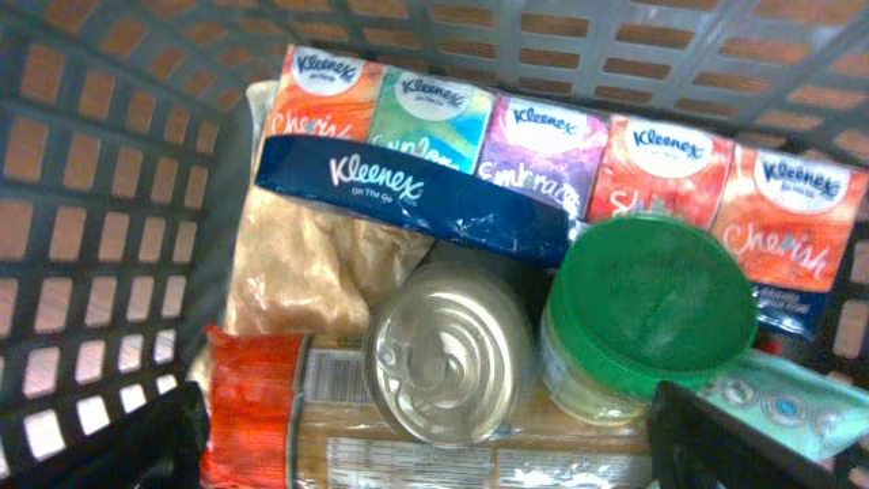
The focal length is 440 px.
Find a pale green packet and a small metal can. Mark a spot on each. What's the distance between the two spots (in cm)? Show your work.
Pale green packet: at (794, 405), depth ~ 17.7 cm
Small metal can: at (448, 338), depth ~ 18.5 cm
Offset across the image ~ 14.3 cm
Depth offset = 18.5 - 17.7 = 0.8 cm
Straight-line distance = sqrt(offset across the image**2 + depth offset**2) = sqrt(14.3**2 + 0.8**2) = 14.3 cm
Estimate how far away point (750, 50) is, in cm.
15.7
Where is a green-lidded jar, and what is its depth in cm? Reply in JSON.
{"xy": [649, 321], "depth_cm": 14.7}
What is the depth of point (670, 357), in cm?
14.1
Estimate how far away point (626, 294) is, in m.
0.151
